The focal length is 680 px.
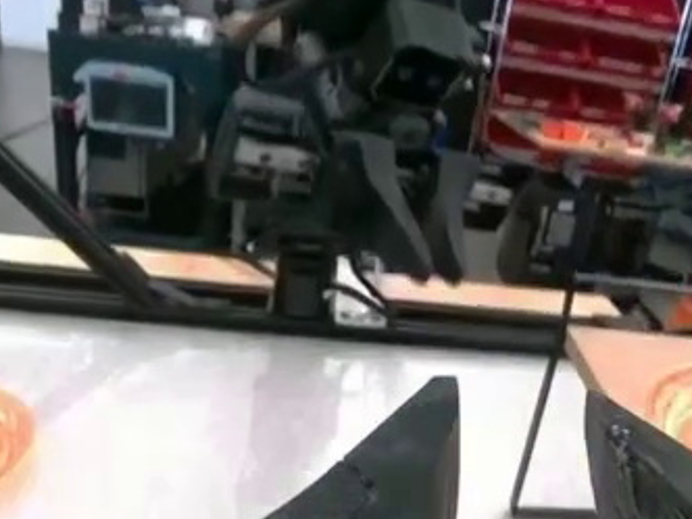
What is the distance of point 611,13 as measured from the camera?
11.795 ft

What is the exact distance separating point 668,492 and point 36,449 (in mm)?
471

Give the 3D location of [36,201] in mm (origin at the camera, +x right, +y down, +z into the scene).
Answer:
(-254, -48, 604)

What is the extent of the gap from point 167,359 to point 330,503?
1.766 ft

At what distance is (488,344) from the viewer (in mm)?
646

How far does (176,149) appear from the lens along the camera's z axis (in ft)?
8.62

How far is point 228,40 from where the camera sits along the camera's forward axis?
249.2 cm

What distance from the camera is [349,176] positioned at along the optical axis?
34.7 cm

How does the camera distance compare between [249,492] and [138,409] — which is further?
[138,409]

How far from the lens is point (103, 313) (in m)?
0.64

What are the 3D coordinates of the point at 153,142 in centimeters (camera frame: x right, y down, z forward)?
(-67.8, -41.6, 256.1)

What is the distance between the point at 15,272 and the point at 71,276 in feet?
0.16

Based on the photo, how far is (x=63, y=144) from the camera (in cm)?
258.9

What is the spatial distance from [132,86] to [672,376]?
2371mm

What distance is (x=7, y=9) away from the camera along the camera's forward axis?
15.331 ft

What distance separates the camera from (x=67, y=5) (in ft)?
8.14

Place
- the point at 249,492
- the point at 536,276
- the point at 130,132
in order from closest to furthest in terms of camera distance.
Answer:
the point at 249,492, the point at 130,132, the point at 536,276

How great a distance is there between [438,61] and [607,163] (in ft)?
9.30

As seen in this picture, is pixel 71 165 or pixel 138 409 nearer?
pixel 138 409

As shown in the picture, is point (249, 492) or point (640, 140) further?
point (640, 140)

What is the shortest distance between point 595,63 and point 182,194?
236.7 centimetres

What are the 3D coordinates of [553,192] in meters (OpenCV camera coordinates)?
(0.860, -0.277, 2.710)

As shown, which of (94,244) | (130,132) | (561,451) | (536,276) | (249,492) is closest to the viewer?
(249,492)
